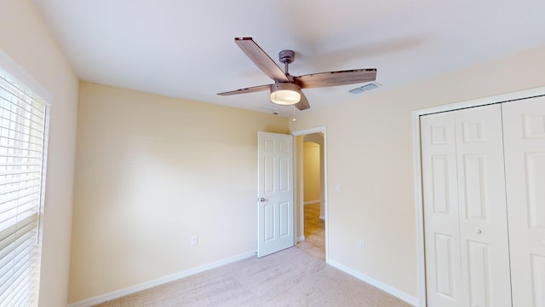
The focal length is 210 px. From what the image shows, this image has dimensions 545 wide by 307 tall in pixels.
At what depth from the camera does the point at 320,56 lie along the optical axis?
1806 mm

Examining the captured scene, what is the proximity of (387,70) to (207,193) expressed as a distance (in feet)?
8.82

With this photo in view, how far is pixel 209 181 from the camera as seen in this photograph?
10.3 feet

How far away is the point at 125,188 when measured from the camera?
8.25 feet

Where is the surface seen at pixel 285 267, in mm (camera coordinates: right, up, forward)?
(191, -1648, 3104)

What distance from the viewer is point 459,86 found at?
6.76 feet

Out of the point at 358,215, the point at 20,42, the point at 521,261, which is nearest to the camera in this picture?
the point at 20,42

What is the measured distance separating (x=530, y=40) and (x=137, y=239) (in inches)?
162

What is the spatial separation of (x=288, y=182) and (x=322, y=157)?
3.16 m

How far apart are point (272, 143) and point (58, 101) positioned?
2.64 meters

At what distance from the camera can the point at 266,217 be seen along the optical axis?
3551 mm

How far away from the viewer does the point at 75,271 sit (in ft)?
7.35

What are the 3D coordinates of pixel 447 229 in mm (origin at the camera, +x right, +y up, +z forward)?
(1749, -762, 2141)

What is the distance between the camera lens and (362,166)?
2.85m

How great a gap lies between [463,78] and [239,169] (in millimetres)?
2902

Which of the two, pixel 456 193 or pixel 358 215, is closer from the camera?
pixel 456 193

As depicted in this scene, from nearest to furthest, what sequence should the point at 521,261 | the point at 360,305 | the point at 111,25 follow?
the point at 111,25, the point at 521,261, the point at 360,305

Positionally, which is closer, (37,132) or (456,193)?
(37,132)

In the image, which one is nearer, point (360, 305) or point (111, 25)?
point (111, 25)

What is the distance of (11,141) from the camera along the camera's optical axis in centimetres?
124

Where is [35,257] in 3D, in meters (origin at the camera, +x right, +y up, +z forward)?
(-1.56, -0.69, 1.41)

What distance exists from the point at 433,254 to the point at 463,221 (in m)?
0.47

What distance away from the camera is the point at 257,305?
228 cm
